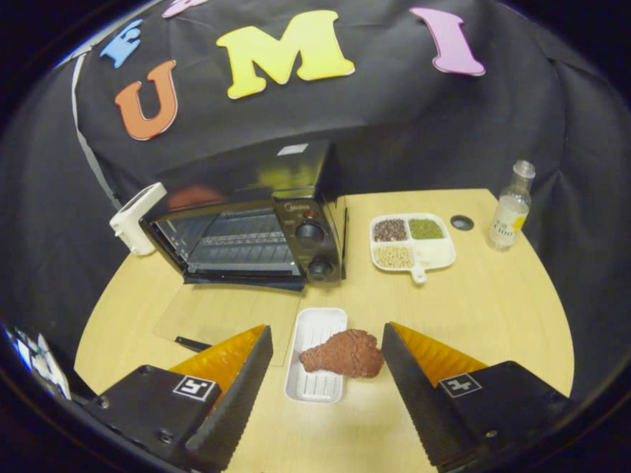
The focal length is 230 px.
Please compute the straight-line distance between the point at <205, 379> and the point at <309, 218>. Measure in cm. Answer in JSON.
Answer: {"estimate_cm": 22.9}
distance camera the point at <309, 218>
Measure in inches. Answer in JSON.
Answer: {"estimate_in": 10.9}
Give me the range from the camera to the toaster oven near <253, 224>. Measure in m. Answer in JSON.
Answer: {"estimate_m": 0.507}
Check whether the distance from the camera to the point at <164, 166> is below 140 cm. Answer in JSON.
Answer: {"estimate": true}
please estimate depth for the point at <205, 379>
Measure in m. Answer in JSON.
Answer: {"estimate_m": 0.073}
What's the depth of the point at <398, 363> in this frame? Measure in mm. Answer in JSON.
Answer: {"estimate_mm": 105}
